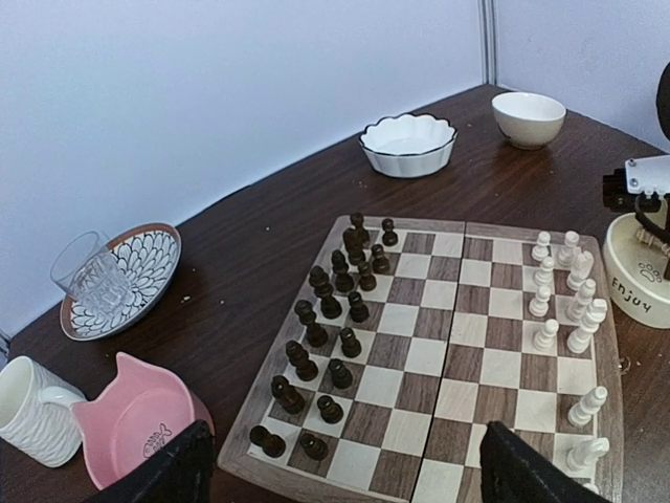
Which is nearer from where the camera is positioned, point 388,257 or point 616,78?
point 388,257

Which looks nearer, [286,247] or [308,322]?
[308,322]

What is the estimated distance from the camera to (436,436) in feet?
0.694

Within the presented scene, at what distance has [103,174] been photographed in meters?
0.434

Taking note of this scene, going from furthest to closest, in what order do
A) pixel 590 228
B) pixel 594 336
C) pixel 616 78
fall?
1. pixel 616 78
2. pixel 590 228
3. pixel 594 336

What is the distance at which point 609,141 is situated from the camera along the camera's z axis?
461mm

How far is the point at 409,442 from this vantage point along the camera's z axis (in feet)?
0.697

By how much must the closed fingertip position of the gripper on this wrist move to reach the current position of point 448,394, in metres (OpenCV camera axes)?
(0.072, 0.041, 0.138)

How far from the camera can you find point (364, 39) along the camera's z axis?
1.789ft

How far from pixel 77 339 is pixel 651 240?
26.15 inches

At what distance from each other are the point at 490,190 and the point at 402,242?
166 mm

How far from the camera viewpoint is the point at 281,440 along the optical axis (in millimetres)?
225

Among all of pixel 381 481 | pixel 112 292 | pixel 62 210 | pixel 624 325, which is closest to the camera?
pixel 381 481

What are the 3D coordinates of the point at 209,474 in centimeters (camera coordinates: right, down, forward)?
(-4.1, 6.4, 8.8)

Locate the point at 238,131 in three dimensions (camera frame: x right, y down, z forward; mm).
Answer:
(-171, -209, 522)

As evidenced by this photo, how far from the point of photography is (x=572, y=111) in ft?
1.817

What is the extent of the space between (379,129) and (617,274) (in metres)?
0.394

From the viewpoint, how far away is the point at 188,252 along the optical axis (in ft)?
1.512

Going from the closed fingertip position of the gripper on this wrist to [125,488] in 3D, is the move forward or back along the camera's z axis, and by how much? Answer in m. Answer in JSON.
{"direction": "back", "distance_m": 0.039}

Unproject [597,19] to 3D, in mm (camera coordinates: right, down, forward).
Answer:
(474, -456, 436)

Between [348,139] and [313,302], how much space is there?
0.377 meters

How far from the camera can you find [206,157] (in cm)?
51.7

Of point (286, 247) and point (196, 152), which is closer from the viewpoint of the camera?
point (286, 247)

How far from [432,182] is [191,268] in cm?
34.0

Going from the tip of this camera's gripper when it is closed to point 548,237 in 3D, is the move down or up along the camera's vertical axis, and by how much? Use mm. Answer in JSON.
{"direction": "up", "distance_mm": 75}

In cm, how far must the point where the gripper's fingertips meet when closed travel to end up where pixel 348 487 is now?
14.1

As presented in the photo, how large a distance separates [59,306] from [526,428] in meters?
0.644
